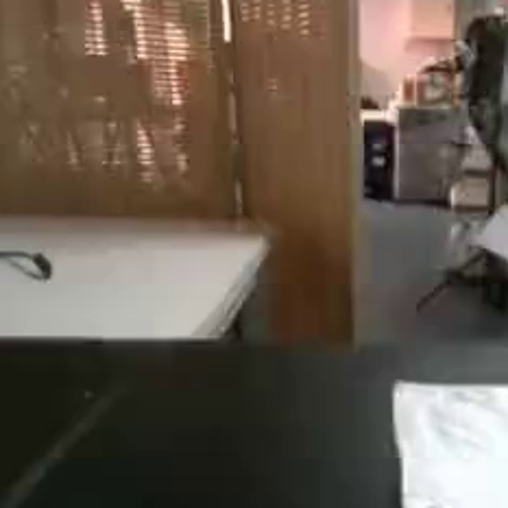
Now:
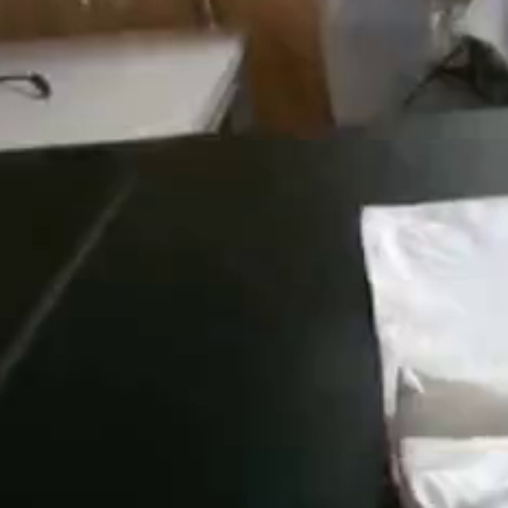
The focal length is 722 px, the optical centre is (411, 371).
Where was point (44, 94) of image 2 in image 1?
[45, 275]
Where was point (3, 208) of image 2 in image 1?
out of view
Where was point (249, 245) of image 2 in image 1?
[246, 505]
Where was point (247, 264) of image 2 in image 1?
out of view
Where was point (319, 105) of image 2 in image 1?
[341, 309]
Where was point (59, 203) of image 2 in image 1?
[17, 414]
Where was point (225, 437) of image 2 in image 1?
out of view
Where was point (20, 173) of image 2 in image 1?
out of view
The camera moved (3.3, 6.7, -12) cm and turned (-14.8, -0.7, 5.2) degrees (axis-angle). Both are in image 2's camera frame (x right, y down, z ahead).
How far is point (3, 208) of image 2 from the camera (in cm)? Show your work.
Same point in image 1: out of view, so can't triangulate
Depth by eye ≈ 59.0 cm
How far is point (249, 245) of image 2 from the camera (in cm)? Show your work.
Same point in image 1: (246, 505)
Lens distortion: small
With the camera's turn undone = (246, 505) rotated by (14.8, 0.7, -5.2) degrees = (262, 331)
Parallax in y = 331 − 245 = 86 px
Pixels from centre = 331 − 371 = -40 px
Depth = (focal length × move down − pixels from centre × move ahead) / parallax = (722 × 6.7 − (-40) × (-12)) / 86 = (4837.4 − 480) / 86 = 4357.4 / 86 = 50.7 cm
